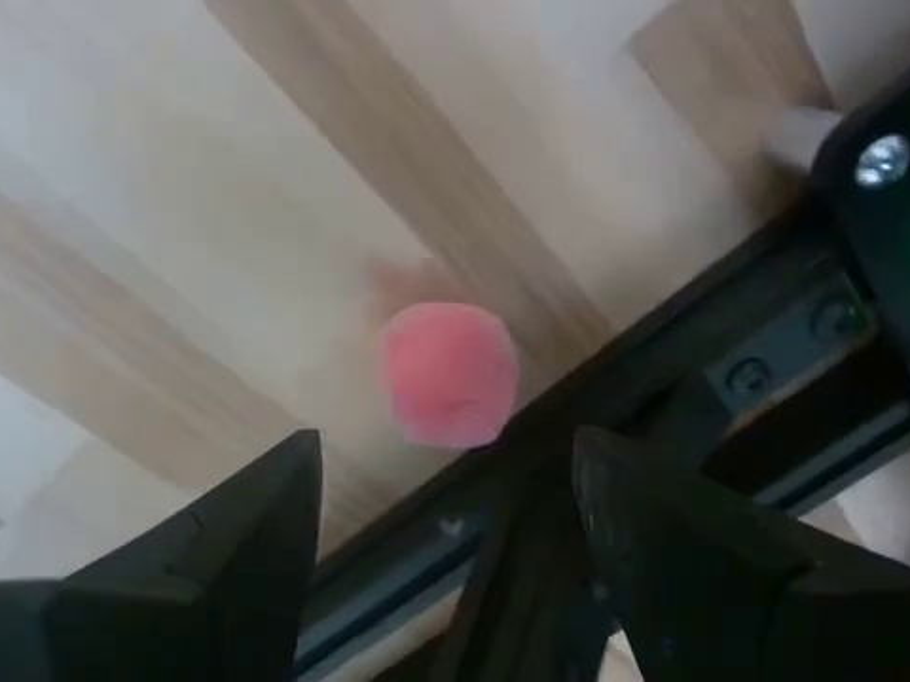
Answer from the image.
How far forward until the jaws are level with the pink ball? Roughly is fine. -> 22 mm.
